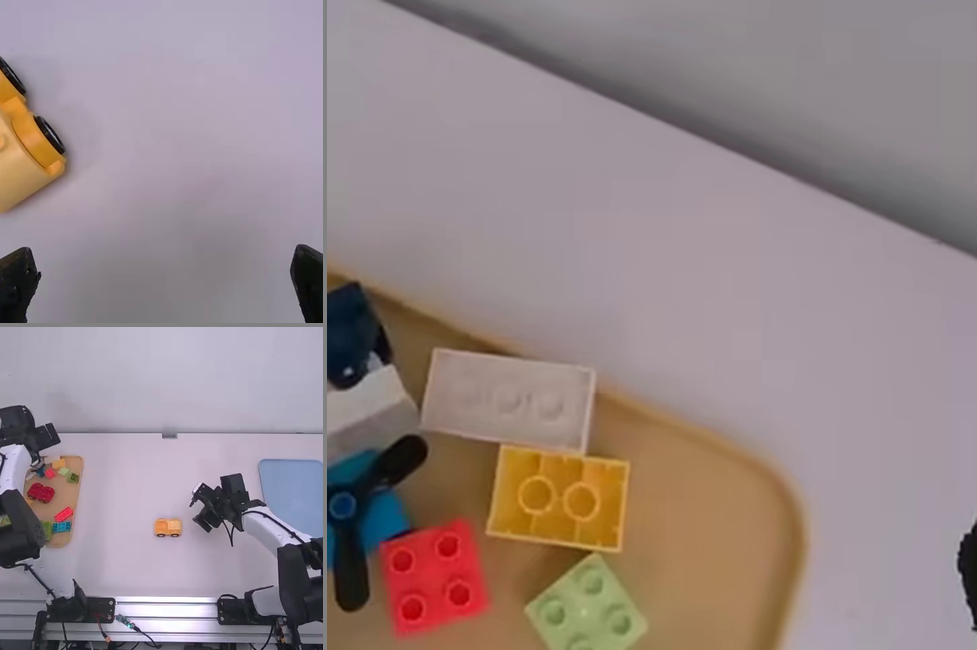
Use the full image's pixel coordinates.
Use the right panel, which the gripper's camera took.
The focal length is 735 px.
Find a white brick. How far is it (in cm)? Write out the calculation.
Position in the image: (511, 399)
Opposite edges: (426, 390), (591, 411)
Size in pixels = sqrt((591 - 426)**2 + (411 - 390)**2) = 166 px
True size ~ 6.5 cm
Depth = focal length * true size / size in pixels = 735 * 6.5 / 166 = 28.8 cm
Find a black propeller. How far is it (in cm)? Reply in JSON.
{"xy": [347, 497], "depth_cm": 25.7}
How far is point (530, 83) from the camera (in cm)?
35.5
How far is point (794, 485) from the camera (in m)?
0.296
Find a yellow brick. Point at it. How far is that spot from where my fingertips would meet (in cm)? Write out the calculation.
Where the fingertips would meet: pixel (601, 544), depth ~ 9.5 cm
Yellow brick: pixel (562, 497), depth ~ 26.6 cm
Forward = object depth - fingertip depth = 26.6 - 9.5 = 17.1 cm
Right of the fingertips ~ -1.3 cm
Down from the fingertips ~ 4.5 cm
Total distance = sqrt(forward**2 + right**2 + down**2) = sqrt(17.1**2 + (-1.3)**2 + 4.5**2) = 17.7 cm
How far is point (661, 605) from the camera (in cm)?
27.5
